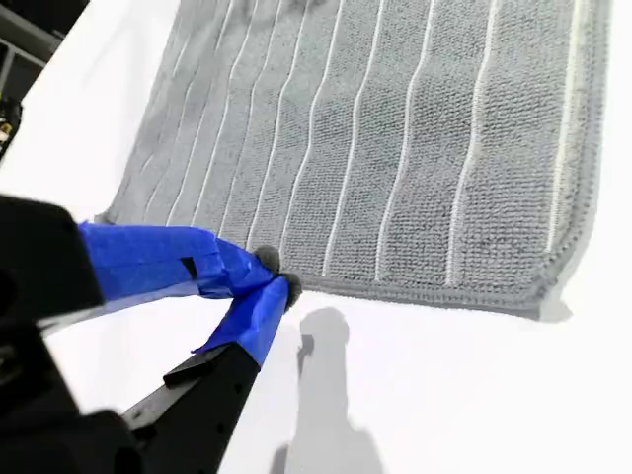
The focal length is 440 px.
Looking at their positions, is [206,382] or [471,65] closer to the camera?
[206,382]

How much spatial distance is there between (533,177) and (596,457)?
68 millimetres

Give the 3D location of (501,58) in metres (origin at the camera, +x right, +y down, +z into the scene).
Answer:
(0.055, -0.054, 0.137)

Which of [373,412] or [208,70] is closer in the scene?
[373,412]

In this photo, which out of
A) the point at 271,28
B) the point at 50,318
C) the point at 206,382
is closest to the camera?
the point at 50,318

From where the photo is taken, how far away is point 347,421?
0.441 ft

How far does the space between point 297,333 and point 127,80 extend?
320 millimetres

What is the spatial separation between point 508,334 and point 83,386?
0.757 ft

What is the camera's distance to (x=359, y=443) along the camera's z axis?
129mm

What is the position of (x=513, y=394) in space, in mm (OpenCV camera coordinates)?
(47, 38, 109)

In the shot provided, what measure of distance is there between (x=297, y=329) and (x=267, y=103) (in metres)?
0.117

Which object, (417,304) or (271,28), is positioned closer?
(417,304)

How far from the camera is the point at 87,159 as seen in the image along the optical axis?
0.383 meters

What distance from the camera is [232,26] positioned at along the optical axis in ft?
0.913

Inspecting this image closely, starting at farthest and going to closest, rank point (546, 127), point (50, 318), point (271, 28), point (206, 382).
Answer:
point (271, 28) → point (546, 127) → point (206, 382) → point (50, 318)

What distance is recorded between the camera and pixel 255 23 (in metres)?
0.259

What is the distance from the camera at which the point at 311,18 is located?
21.7cm

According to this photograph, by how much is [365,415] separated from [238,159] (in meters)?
0.138

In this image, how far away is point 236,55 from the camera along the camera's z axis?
262mm

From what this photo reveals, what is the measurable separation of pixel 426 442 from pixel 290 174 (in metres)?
0.114

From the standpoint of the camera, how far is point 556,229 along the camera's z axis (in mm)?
112

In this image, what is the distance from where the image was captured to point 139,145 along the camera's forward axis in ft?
1.037

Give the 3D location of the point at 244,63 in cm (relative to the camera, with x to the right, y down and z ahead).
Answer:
(-4.2, -9.7, 25.2)
